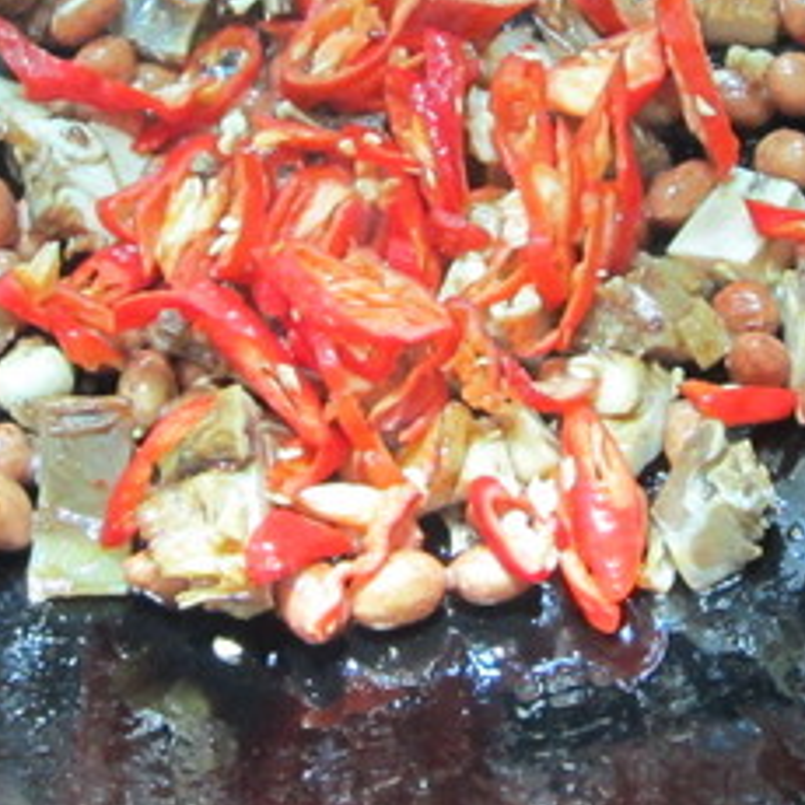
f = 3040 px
<question>What is the maximum extent of the sliced red pepper at column 600, row 519 (centimeters)?</question>
<answer>3.3</answer>
<question>What gripper opening do I need for the sliced red pepper at column 600, row 519 (centimeters)?</question>
<answer>1.2</answer>
<question>How far is the sliced red pepper at column 600, row 519 from the food pile in wok at column 421, row 131 (centimeters)?</question>
<answer>7.6</answer>
